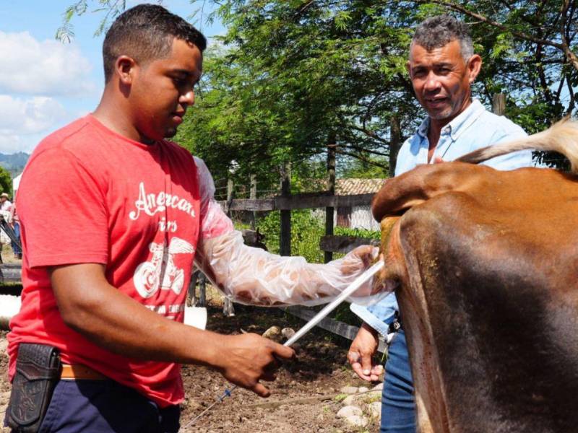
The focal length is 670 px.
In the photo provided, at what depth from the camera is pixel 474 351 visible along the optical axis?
59.4 inches

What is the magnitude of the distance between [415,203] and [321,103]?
5.58 meters

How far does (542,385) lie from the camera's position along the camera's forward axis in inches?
56.4

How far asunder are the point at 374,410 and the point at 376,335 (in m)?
2.82

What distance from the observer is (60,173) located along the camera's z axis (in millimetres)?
2027

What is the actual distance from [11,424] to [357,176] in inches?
321

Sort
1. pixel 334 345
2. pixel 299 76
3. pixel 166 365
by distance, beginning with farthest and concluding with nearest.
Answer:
pixel 334 345 > pixel 299 76 > pixel 166 365

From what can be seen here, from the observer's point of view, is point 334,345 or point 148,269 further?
point 334,345

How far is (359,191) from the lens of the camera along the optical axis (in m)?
10.4

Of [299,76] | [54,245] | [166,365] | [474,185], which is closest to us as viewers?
[474,185]

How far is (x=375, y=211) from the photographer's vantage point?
1.86m

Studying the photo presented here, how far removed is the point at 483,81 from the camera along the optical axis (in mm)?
6457

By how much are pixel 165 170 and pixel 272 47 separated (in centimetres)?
489

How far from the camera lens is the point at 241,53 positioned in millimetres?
7375

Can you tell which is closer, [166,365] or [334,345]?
[166,365]

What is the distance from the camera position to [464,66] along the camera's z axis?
10.1ft

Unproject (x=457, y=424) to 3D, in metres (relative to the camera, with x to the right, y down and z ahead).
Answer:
(0.39, 0.48, 1.54)

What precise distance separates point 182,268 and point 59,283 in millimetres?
522

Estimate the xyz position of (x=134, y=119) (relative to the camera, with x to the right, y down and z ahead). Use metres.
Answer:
(-0.53, -0.33, 2.28)

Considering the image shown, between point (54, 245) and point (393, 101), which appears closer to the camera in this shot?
point (54, 245)

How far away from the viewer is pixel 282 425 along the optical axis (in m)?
5.69

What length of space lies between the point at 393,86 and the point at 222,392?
12.0 ft

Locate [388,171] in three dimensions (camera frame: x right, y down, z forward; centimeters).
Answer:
(115, -52, 772)
